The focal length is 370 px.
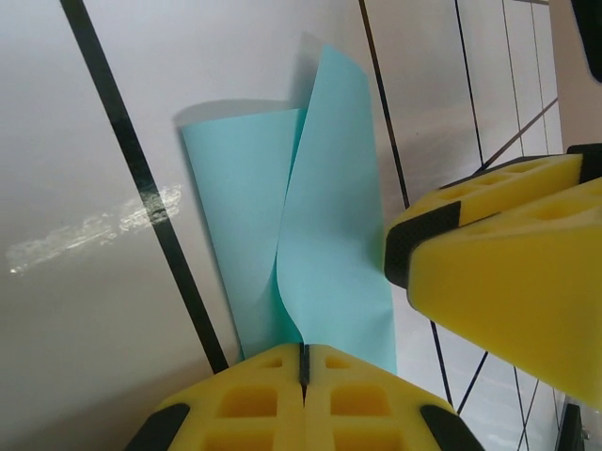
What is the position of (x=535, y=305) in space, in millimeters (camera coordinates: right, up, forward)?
(43, -14, 66)

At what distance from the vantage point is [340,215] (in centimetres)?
11.1

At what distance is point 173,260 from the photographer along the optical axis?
0.078m

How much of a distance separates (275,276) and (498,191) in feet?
0.214

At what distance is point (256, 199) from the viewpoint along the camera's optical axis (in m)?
0.091

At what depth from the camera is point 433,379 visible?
0.166m

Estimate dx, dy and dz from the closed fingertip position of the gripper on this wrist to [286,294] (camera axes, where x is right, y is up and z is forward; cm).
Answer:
(-0.5, 1.7, 0.3)

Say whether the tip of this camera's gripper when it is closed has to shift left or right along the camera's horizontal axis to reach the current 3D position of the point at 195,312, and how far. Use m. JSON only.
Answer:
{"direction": "left", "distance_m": 0.024}

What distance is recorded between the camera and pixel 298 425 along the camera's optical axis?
5.8 cm

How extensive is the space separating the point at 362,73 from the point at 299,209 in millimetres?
54

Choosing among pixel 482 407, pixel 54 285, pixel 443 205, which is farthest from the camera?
pixel 482 407

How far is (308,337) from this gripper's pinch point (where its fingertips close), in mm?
9

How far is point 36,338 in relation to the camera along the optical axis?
0.060 m

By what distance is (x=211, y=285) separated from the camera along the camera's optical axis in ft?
0.277

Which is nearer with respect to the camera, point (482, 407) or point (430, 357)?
point (430, 357)

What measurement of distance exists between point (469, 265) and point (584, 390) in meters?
0.027

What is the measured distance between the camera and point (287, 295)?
9.7 centimetres

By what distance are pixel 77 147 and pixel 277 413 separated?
57mm

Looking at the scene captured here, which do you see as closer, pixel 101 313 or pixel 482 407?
pixel 101 313

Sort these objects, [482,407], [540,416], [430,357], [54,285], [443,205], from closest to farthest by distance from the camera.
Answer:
[54,285], [443,205], [430,357], [482,407], [540,416]

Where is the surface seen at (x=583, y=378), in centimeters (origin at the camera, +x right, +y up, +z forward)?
(4.9, -2.6, 6.3)

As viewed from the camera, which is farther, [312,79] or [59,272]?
[312,79]

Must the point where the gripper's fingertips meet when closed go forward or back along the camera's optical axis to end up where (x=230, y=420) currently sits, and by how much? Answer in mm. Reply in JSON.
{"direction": "back", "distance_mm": 35}

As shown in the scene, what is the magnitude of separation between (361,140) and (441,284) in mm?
59

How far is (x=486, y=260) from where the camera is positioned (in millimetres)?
71

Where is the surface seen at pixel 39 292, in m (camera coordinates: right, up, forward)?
(-0.043, -0.011, 0.061)

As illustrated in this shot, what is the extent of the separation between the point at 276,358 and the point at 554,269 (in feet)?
0.187
